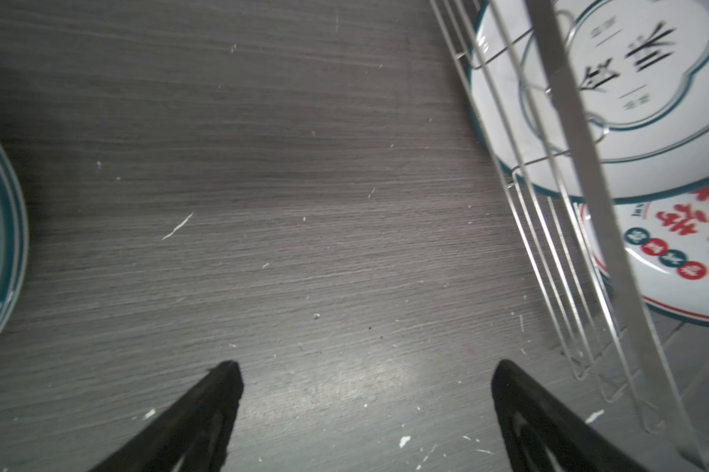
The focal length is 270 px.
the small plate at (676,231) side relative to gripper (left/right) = right
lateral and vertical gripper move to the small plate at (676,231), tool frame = right: 11.6 inches; down: 1.1 inches
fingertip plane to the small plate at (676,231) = 6.1 inches
